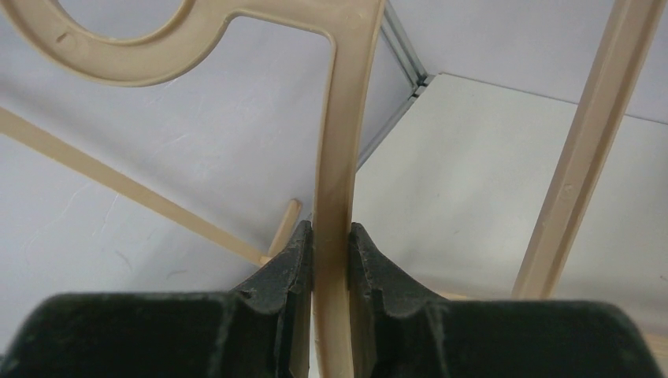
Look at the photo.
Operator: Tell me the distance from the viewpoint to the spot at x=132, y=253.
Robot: about 0.568 m
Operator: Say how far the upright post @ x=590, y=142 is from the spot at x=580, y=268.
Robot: about 0.319 m
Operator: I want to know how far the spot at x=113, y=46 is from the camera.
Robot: about 0.113 m
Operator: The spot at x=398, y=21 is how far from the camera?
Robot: about 0.617 m
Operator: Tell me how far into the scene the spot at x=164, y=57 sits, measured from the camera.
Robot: about 0.116 m
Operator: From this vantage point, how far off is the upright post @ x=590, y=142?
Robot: about 0.139 m
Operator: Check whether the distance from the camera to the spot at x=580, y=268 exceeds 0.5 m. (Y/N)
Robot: N
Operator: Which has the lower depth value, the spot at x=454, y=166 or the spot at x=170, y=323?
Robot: the spot at x=170, y=323
